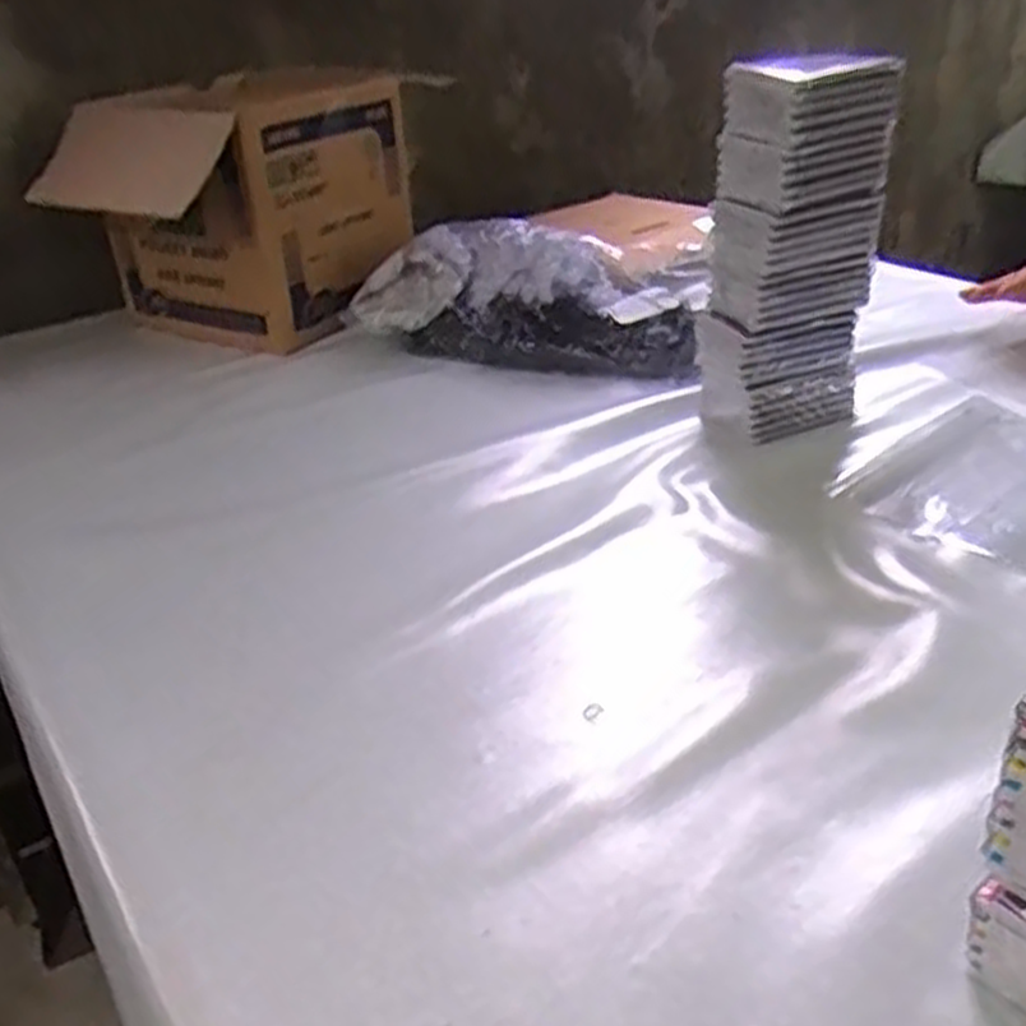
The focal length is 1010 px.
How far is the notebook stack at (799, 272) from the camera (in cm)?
97.8
